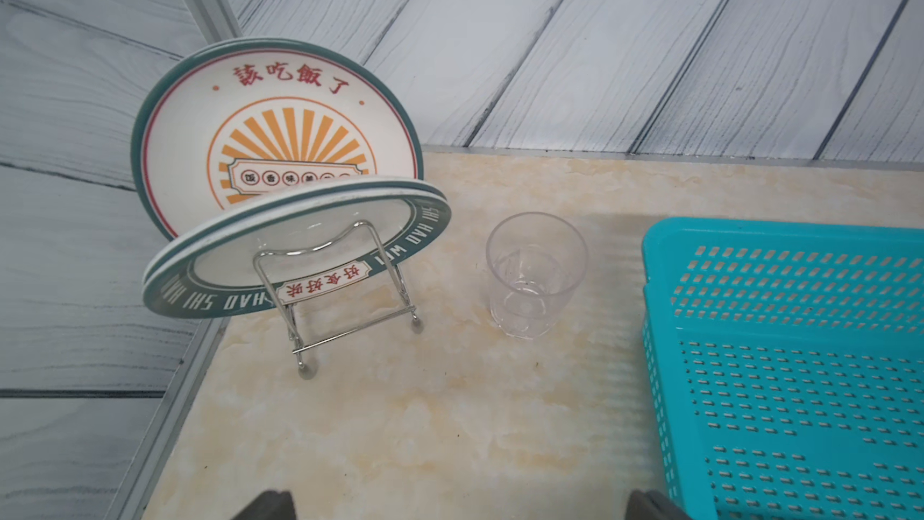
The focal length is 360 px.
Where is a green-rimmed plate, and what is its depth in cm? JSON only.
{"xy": [265, 116], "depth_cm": 24.7}
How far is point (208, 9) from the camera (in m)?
0.39
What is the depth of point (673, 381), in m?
0.22
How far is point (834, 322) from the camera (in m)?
0.32
